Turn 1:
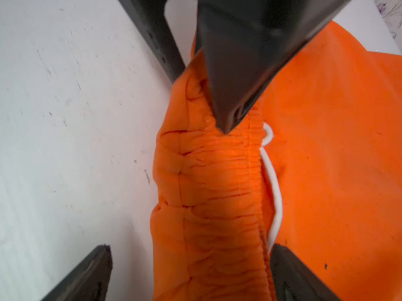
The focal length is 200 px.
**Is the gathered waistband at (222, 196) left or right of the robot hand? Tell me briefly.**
From what I can see, right.

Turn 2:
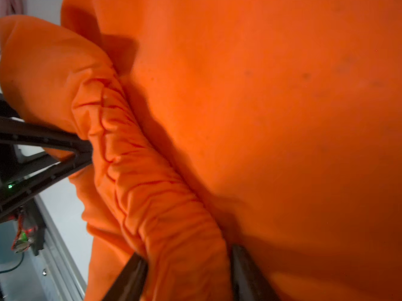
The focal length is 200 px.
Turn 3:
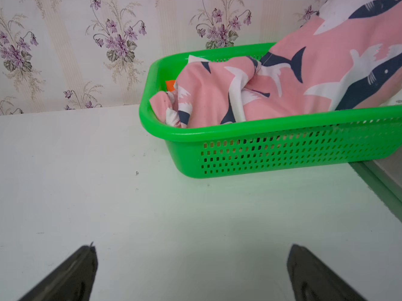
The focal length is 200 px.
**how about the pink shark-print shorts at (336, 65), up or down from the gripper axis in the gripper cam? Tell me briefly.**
That's a move up.

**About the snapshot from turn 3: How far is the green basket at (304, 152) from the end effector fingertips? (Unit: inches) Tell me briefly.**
About 9 in.

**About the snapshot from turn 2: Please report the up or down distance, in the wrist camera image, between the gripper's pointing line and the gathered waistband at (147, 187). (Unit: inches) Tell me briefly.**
1 in up in the tool frame.

